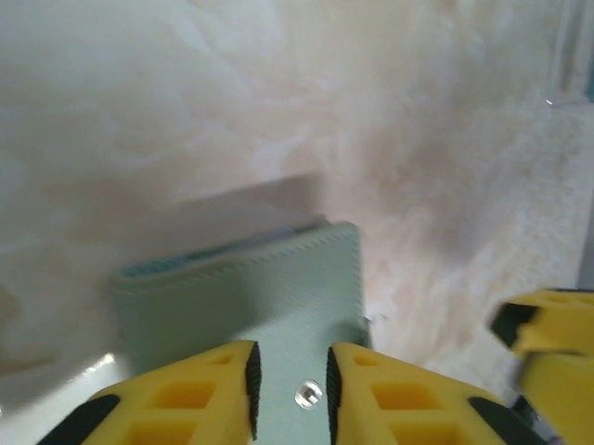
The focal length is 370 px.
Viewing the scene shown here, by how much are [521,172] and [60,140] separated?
29.3cm

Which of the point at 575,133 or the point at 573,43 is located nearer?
the point at 573,43

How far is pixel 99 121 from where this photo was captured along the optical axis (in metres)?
0.084

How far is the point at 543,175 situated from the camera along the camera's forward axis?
305 millimetres

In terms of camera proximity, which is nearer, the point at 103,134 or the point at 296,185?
the point at 103,134

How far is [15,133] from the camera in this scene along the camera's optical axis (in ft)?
0.245

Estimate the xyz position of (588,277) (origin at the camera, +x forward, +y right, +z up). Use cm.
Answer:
(53.0, 43.8, -7.7)

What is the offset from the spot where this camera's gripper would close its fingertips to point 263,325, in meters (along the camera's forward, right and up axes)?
(0.006, -0.008, 0.007)

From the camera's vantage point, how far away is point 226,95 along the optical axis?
0.341 feet

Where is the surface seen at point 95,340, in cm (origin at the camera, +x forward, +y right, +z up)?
(9.3, -5.0, -3.0)

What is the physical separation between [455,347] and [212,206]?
21.9cm

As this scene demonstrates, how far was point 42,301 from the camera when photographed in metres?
0.084

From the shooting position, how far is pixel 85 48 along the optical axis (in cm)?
8.0

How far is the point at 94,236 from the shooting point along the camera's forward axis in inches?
3.48

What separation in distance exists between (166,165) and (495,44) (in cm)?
20.1

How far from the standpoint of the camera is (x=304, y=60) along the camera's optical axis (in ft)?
0.391

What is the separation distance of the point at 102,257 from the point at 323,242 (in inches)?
2.34

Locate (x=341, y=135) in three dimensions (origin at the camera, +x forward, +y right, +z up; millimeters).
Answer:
(137, 19, 34)

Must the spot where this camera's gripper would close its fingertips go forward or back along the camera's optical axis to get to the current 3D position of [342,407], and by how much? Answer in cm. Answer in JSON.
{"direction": "back", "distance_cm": 2.3}

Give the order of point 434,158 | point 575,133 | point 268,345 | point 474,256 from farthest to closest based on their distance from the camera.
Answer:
1. point 575,133
2. point 474,256
3. point 434,158
4. point 268,345

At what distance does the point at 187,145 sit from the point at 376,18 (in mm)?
91

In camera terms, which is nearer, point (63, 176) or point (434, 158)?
point (63, 176)

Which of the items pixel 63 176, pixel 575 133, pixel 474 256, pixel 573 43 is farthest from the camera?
pixel 575 133

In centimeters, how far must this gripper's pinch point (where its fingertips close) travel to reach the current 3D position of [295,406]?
2.8

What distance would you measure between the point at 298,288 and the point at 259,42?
0.073m

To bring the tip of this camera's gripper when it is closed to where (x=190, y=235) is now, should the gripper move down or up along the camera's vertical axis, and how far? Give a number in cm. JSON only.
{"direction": "up", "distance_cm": 3.2}

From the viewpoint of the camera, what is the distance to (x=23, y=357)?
83mm
